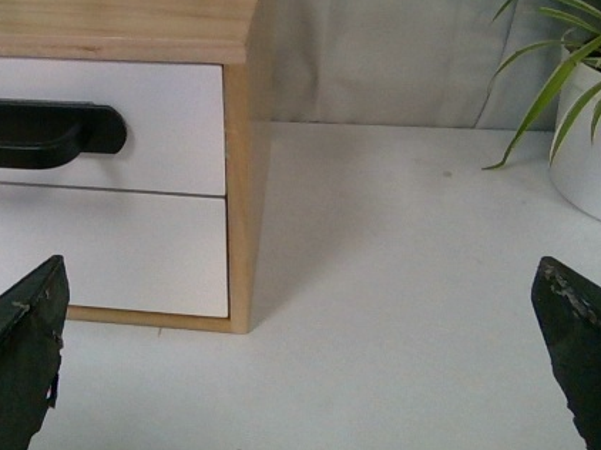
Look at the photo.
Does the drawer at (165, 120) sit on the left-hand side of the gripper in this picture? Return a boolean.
true
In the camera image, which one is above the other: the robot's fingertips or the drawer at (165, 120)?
the drawer at (165, 120)
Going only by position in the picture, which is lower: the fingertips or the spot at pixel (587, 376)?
the spot at pixel (587, 376)
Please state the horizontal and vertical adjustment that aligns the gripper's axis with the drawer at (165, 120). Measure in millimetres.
left by 49 millimeters, down by 68 millimeters
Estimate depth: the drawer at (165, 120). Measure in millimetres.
about 295 millimeters
